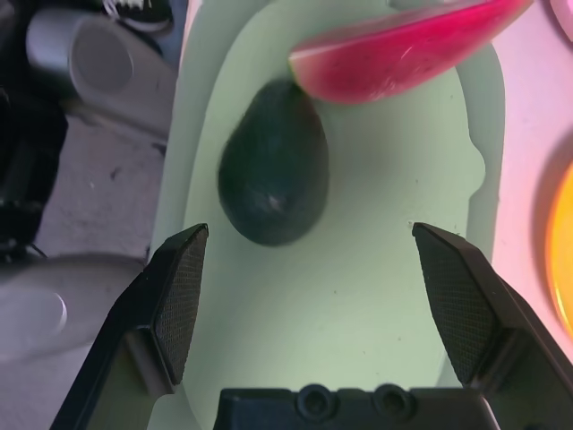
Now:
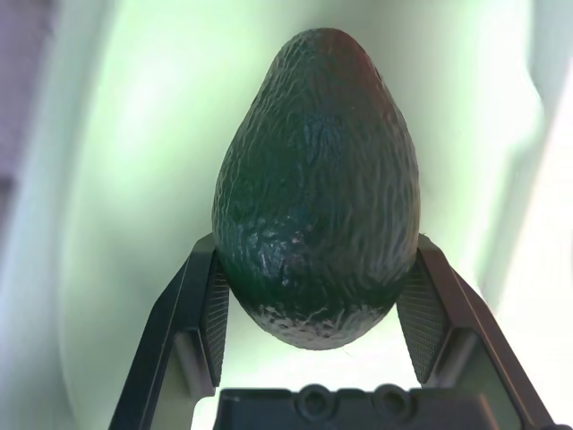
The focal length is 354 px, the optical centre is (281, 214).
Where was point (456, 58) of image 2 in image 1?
[411, 141]
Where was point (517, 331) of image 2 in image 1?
hidden
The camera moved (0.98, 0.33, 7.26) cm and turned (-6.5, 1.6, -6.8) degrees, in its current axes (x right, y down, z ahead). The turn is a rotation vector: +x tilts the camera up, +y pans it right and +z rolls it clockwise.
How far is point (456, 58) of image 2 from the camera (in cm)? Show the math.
Match in image 1: (411, 141)
Lens distortion: small
Corrected for the turn = (411, 141) rotated by (6.5, -1.6, 6.8) degrees = (414, 115)
Parallax in y = 115 − 58 = 57 px
Pixels from centre = 115 − 214 = -99 px
Depth = (focal length × move down − pixels from centre × move ahead) / parallax = (354 × 0.33 − (-99) × 7.26) / 57 = (116.82 − (-718.74)) / 57 = 835.56 / 57 = 14.7 cm
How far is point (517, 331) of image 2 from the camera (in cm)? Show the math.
Match in image 1: hidden, so can't triangulate
Depth ≈ 15.2 cm
